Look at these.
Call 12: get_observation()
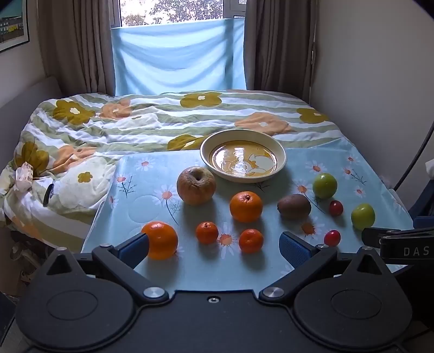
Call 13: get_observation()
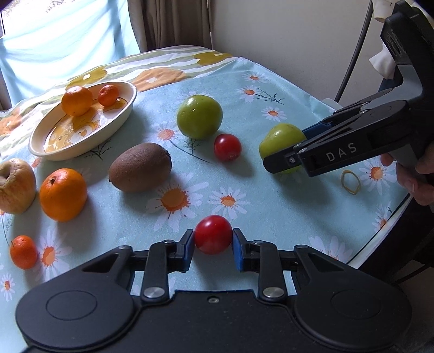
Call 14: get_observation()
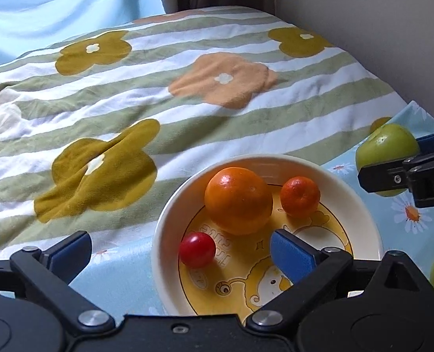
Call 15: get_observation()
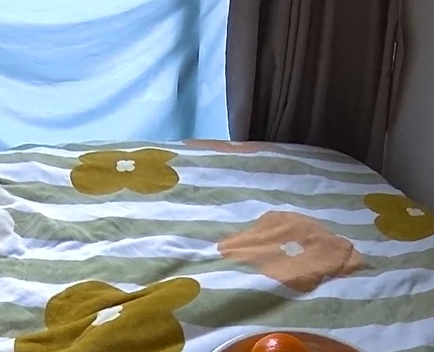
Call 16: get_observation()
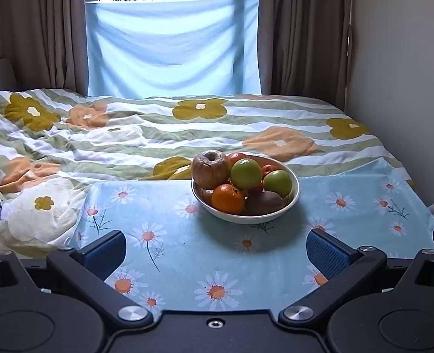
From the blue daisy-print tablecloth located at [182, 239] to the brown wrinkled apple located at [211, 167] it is 5.0 in.
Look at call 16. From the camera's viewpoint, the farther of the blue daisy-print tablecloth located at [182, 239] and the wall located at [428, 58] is the wall.
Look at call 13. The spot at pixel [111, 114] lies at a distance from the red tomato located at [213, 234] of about 10.4 in.
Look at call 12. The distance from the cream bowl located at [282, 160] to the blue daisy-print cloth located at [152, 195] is 11.6 in.
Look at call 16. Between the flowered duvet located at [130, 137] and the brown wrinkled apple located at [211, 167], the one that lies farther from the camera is the flowered duvet.
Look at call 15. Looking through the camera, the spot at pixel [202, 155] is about 49.8 in away.
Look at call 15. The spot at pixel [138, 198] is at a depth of 41.1 in.
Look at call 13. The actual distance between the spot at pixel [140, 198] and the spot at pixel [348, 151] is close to 7.2 in.
